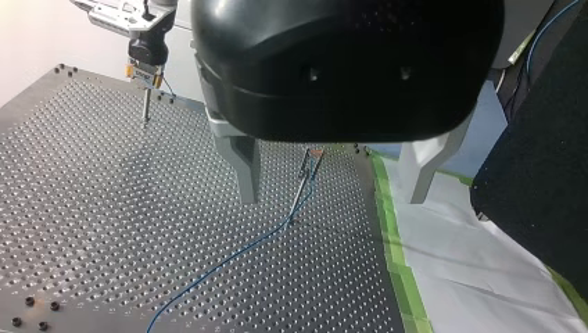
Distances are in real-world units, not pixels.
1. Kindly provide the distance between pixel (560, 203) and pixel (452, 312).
Looks like 41.1 centimeters.
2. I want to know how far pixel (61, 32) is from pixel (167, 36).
About 35.4 centimeters, straight-line.
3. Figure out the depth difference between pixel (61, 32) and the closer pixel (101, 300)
My estimate is 87.6 centimeters.
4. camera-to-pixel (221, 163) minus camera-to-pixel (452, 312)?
by 15.4 centimeters
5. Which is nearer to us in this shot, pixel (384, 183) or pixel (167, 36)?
Pixel (384, 183) sits closer.
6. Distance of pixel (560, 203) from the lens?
Depth: 94.5 centimeters.
